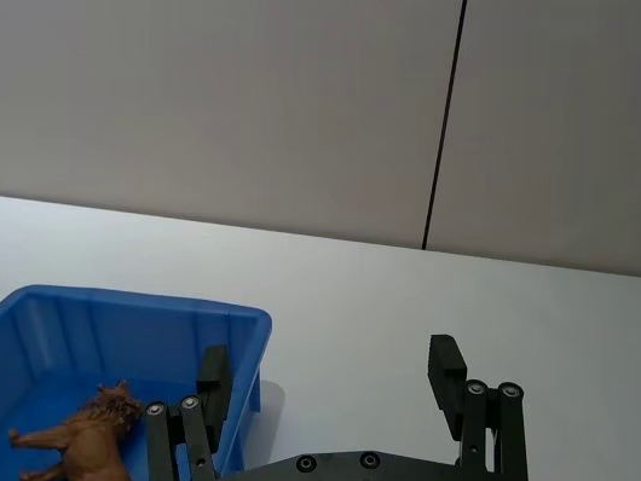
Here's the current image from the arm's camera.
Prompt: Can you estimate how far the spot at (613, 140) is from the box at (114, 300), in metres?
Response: 0.466 metres or so.

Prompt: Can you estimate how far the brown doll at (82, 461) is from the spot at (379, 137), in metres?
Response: 0.386 metres or so.

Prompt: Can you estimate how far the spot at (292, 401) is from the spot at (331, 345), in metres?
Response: 0.069 metres or so.

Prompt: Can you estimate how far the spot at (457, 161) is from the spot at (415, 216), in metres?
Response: 0.078 metres or so.

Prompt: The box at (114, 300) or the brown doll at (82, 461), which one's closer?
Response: The brown doll, it seems.

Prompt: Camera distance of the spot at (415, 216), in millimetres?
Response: Its depth is about 538 millimetres.

